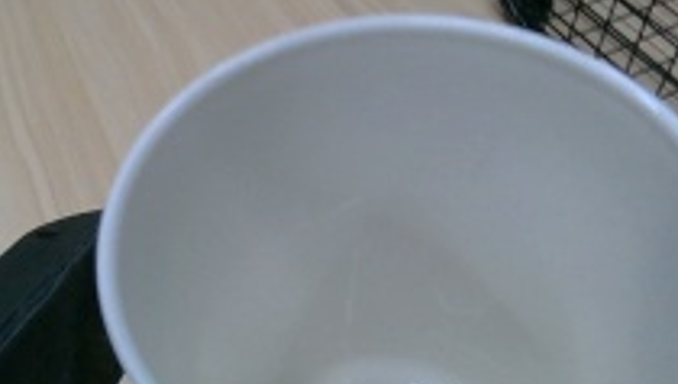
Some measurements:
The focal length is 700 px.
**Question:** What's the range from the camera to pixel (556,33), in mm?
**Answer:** Roughly 265 mm

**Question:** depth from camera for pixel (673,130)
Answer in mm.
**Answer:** Roughly 78 mm

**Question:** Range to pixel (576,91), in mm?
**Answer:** Roughly 87 mm

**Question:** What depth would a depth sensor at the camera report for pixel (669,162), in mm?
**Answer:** Roughly 79 mm

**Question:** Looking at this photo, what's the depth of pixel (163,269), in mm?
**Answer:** Roughly 84 mm

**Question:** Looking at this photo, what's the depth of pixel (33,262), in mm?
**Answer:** Roughly 74 mm

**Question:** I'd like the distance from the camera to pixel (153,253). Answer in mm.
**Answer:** Roughly 82 mm

